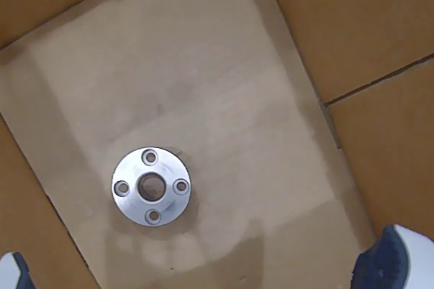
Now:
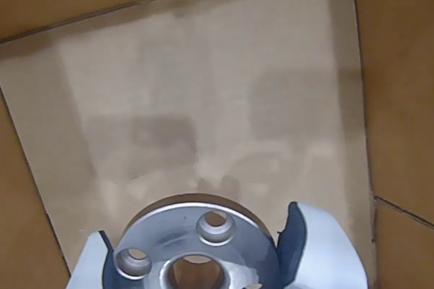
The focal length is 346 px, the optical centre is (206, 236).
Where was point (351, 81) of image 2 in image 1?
[272, 13]
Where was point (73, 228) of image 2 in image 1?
[69, 201]
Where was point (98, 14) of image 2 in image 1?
[56, 15]
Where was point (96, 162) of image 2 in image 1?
[79, 137]
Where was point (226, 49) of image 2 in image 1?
[162, 16]
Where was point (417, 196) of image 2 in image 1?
[347, 72]
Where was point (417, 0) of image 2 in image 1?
out of view
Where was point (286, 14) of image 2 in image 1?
out of view
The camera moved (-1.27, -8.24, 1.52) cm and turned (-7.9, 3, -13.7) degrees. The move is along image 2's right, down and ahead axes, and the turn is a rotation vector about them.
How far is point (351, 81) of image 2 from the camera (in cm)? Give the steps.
In image 1: (272, 13)
Lens distortion: too large to triangulate
Depth ≈ 20.3 cm
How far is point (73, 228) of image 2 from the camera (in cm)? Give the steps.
In image 1: (69, 201)
Lens distortion: small
With the camera's turn undone = (69, 201) rotated by (7.9, -3, 13.7) degrees = (62, 115)
Shift in y = 115 − 228 = -113 px
Pixels from centre = 115 − 236 = -121 px
Depth = (focal length × move down − pixels from centre × move ahead) ÷ shift = (346 × (-8.24) − (-121) × 1.52) ÷ (-113) = (-2851.04 − (-183.92)) ÷ (-113) = -2667.12 ÷ (-113) = 23.6 cm
